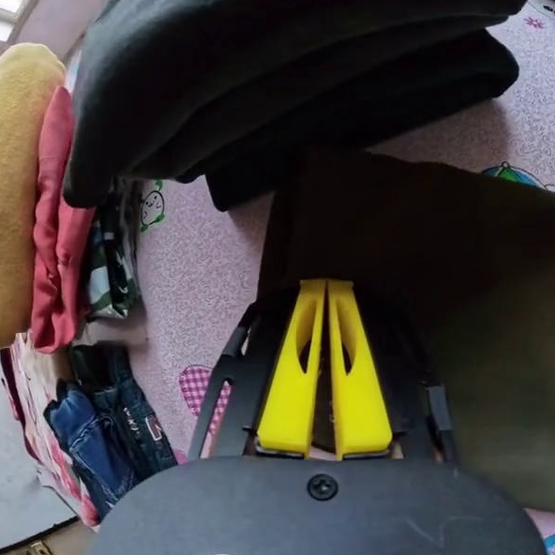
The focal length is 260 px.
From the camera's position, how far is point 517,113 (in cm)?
14.7

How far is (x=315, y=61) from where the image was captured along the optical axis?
4.70 inches

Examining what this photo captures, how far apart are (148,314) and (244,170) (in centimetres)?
23.5

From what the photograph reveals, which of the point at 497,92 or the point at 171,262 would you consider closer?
the point at 497,92

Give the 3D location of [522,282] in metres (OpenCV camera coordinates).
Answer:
(0.173, 0.002, 0.135)

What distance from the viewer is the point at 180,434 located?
31.1 centimetres

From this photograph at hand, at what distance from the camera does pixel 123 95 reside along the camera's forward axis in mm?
96

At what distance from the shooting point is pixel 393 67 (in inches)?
5.34

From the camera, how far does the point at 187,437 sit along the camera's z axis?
0.304m

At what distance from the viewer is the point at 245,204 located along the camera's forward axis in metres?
0.264

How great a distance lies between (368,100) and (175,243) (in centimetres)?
25.8

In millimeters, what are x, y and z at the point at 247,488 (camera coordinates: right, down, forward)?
(-8, 44, 45)

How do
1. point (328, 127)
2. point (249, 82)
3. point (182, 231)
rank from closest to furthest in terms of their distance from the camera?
point (249, 82)
point (328, 127)
point (182, 231)

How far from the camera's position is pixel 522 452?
123 mm

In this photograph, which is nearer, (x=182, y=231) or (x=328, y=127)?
(x=328, y=127)

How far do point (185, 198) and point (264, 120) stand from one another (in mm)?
182

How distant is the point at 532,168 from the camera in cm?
14.4

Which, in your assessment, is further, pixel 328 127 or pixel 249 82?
pixel 328 127

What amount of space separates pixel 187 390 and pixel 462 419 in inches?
11.60

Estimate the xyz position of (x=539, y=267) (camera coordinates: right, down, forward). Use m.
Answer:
(0.184, -0.010, 0.127)

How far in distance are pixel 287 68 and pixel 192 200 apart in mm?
211

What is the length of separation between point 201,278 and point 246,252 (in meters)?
0.066

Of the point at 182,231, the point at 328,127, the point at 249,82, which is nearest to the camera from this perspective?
the point at 249,82
